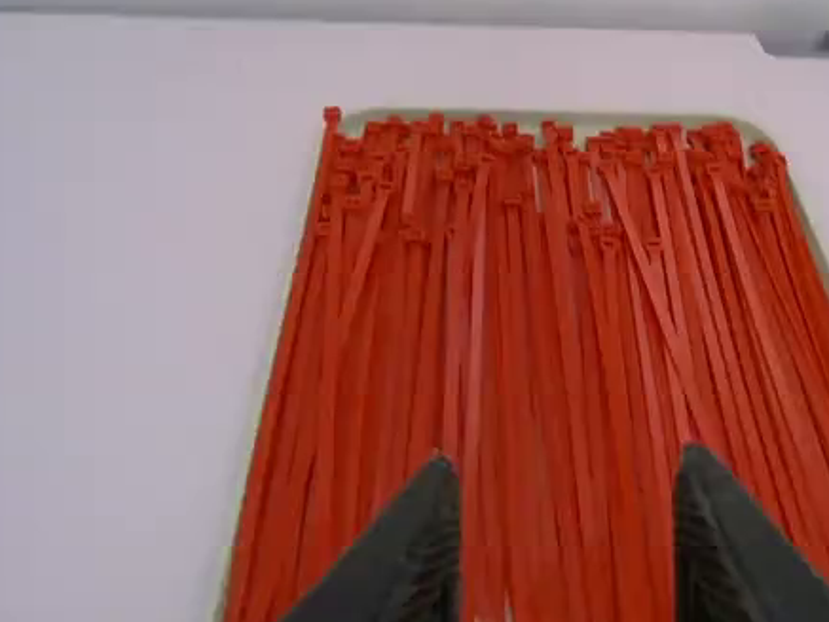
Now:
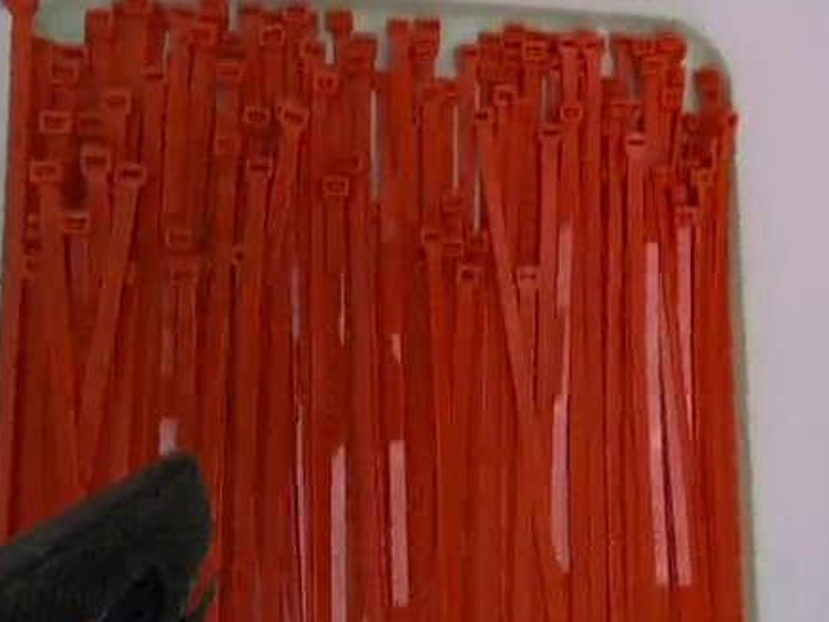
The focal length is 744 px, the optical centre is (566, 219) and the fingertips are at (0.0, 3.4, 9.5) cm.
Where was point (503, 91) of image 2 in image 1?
[618, 154]
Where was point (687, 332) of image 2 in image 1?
[784, 275]
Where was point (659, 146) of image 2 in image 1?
[732, 176]
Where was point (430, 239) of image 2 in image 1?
[580, 221]
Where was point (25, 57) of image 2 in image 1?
[330, 141]
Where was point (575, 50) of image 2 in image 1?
[664, 133]
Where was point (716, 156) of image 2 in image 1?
[776, 178]
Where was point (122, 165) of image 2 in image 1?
[381, 182]
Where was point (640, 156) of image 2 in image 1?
[720, 177]
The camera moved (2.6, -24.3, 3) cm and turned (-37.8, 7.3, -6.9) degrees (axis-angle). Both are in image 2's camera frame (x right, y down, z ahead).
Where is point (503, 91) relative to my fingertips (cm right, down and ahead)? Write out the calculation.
In image 1: (618, 154)
Lens distortion: small
Without the rotation = (618, 154) rotated by (37.8, -7.3, 6.9) degrees = (569, -464)
Parallax in y = -464 - 91 = -555 px
Pixels from centre = -464 - 219 = -683 px
Depth = (focal length * move down - pixels from centre * move ahead) / parallax = (744 * (-24.3) - (-683) * 3) / (-555) = (-18079.2 - (-2049)) / (-555) = -16030.2 / (-555) = 28.9 cm
Right of the camera = (x - centre x) * depth / focal length = (503 - 566) * 28.9 / 744 = -2.4 cm
Down from the camera = (y - centre y) * depth / focal length = (91 - 219) * 28.9 / 744 = -5.0 cm
Offset = (right, down, depth) - fingertips = (-2.4, -5.0, 28.9) - (0.0, 3.4, 9.5) = (-2.4, -8.4, 19.4) cm
Is that point where the fingertips would close? no
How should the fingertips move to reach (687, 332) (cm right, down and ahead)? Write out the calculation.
In image 1: (784, 275)
Lens distortion: small
Without the rotation = (784, 275) rotated by (37.8, -7.3, 6.9) degrees = (734, -238)
Parallax in y = -238 - 332 = -570 px
Pixels from centre = -238 - 219 = -457 px
Depth = (focal length * move down - pixels from centre * move ahead) / parallax = (744 * (-24.3) - (-457) * 3) / (-570) = (-18079.2 - (-1371)) / (-570) = -16708.2 / (-570) = 29.3 cm
Right of the camera = (x - centre x) * depth / focal length = (687 - 566) * 29.3 / 744 = 4.8 cm
Down from the camera = (y - centre y) * depth / focal length = (332 - 219) * 29.3 / 744 = 4.5 cm
Offset = (right, down, depth) - fingertips = (4.8, 4.5, 29.3) - (0.0, 3.4, 9.5) = (4.8, 1.1, 19.8) cm
Is that point where the fingertips would close? no
